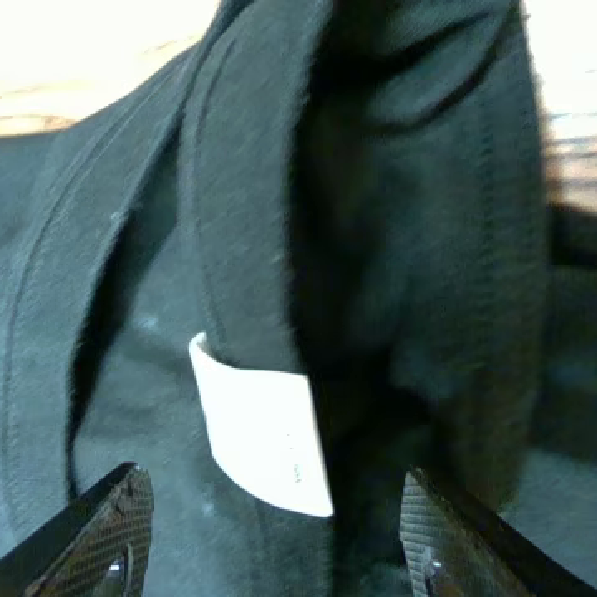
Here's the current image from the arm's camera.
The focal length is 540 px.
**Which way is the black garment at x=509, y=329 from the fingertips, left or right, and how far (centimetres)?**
5 cm to the right.

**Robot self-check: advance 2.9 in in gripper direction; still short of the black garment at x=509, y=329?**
No.

